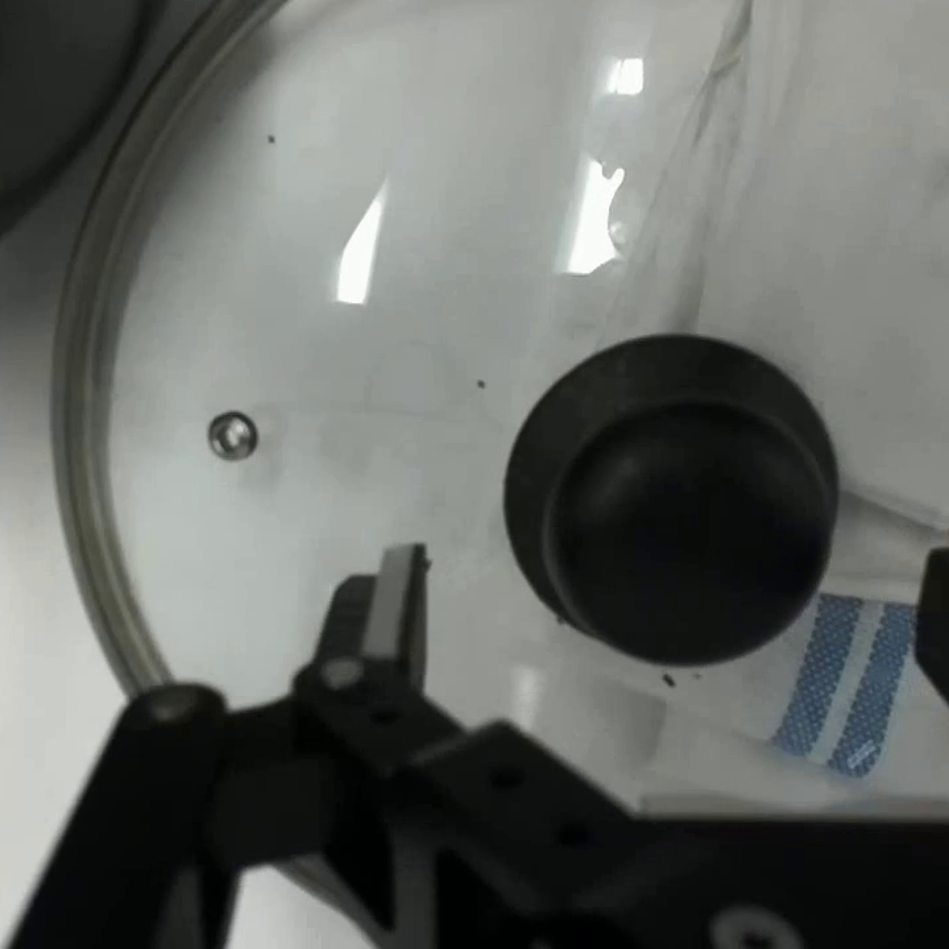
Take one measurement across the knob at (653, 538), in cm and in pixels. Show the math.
Real size ≈ 6.0 cm
Edges: (602, 641), (748, 350)
Size in pixels = √((748 - 602)² + (641 - 350)²) = 326 px
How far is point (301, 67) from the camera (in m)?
0.201
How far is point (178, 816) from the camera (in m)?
0.093
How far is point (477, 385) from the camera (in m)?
0.215
